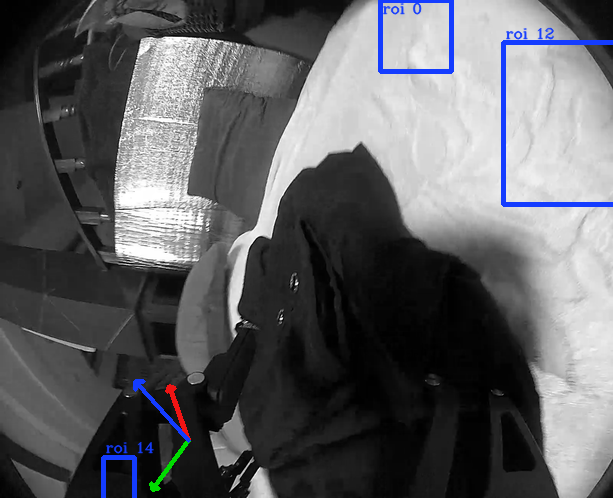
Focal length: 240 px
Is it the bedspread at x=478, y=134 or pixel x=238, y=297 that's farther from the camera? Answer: pixel x=238, y=297
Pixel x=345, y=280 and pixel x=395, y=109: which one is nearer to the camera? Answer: pixel x=345, y=280
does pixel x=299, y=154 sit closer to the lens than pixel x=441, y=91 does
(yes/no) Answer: No
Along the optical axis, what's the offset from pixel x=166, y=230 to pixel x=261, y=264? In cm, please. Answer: -54.4
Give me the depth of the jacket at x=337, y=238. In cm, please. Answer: 14.4
